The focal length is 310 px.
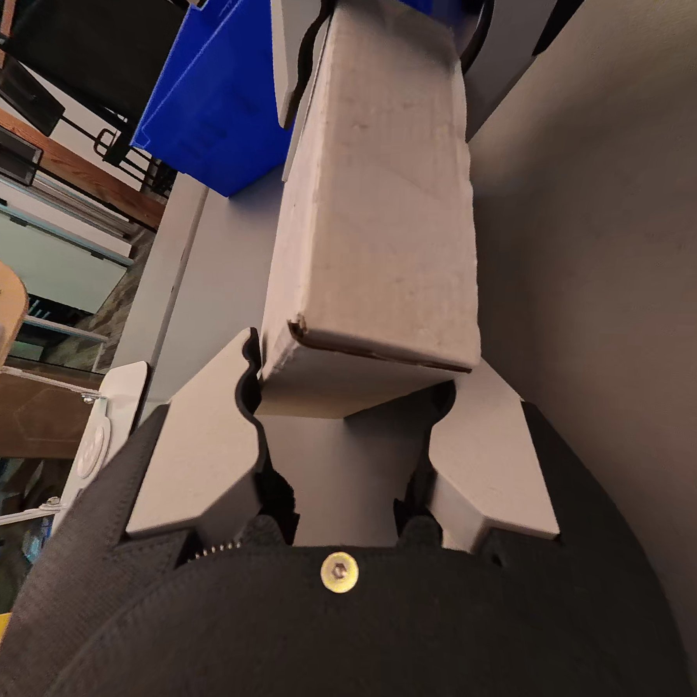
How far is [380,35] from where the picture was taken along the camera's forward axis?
11.3cm

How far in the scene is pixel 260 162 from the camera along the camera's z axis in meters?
0.332

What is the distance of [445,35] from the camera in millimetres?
127

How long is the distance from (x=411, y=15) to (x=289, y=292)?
0.415 ft

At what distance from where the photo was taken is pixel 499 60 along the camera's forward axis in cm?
11.6

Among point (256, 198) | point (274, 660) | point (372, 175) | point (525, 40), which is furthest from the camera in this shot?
point (256, 198)

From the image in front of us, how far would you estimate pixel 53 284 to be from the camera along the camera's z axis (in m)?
3.609

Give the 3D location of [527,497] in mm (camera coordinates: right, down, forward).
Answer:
(37, 31, 64)

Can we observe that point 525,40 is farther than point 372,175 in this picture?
Yes

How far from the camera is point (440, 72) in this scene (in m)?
0.118

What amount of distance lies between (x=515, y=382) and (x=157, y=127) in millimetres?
372

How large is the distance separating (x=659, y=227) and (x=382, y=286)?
0.115 meters

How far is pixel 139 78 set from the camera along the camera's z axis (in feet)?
2.394

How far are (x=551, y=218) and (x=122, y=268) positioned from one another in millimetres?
4551

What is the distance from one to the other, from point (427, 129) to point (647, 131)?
99 mm

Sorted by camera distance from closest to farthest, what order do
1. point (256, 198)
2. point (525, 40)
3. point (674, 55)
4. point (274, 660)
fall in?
point (274, 660), point (525, 40), point (674, 55), point (256, 198)

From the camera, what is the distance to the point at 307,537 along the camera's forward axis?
0.166m

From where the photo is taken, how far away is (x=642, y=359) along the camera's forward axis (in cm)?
10.7

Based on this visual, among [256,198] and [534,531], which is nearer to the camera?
[534,531]

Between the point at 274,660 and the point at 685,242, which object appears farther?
the point at 685,242

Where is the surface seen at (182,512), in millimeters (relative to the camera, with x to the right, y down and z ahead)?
(-33, 33, 62)

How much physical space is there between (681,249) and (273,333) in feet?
0.472

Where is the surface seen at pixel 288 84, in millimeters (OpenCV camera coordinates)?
(-26, -112, 135)
